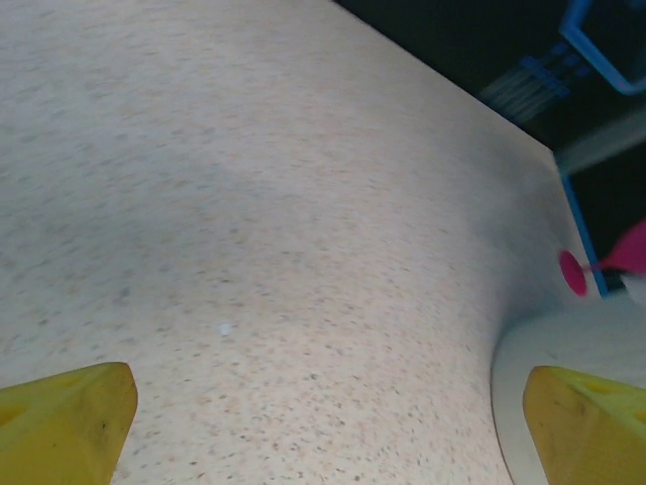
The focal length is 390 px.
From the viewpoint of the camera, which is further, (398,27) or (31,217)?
(398,27)

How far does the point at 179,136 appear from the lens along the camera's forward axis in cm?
28.6

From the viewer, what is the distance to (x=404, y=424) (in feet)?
1.010

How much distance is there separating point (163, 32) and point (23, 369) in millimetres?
261

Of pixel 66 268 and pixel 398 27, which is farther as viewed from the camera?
pixel 398 27

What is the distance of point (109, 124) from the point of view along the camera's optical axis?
258mm

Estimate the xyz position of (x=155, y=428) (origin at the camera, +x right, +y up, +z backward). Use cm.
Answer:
(-9.0, -10.0, -20.9)

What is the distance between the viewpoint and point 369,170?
0.404m

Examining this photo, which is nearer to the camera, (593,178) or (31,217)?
(31,217)

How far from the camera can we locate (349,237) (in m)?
0.350

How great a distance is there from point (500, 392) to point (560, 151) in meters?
0.606

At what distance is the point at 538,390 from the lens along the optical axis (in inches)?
3.45

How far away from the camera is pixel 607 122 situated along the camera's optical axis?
718 millimetres

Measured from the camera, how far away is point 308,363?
0.279m

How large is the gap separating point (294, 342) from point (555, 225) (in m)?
0.550

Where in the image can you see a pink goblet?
(606,266)

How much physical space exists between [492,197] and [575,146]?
0.366m

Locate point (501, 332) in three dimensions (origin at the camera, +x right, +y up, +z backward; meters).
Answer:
(0.197, -0.101, -0.433)
